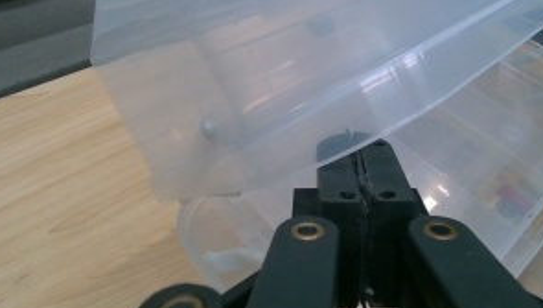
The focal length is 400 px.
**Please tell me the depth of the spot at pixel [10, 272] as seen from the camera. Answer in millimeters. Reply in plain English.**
The camera sees the spot at pixel [10, 272] at a depth of 313mm.

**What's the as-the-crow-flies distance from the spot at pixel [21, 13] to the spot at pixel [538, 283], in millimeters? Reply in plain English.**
Measured in 3D, the distance from the spot at pixel [21, 13] to the spot at pixel [538, 283] is 1813mm.

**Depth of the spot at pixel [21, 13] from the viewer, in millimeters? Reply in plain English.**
The estimated depth of the spot at pixel [21, 13] from the camera is 1565mm.

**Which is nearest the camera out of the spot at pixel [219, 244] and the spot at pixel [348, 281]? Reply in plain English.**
Of the spot at pixel [219, 244] and the spot at pixel [348, 281], the shallower in depth is the spot at pixel [348, 281].

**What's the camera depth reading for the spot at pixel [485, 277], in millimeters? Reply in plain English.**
Judging by eye, the spot at pixel [485, 277] is 58mm from the camera.

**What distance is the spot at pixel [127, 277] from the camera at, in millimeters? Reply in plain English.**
The distance between the camera and the spot at pixel [127, 277] comes out to 312mm.

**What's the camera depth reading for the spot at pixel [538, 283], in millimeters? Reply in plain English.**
The distance between the camera and the spot at pixel [538, 283] comes out to 313mm.

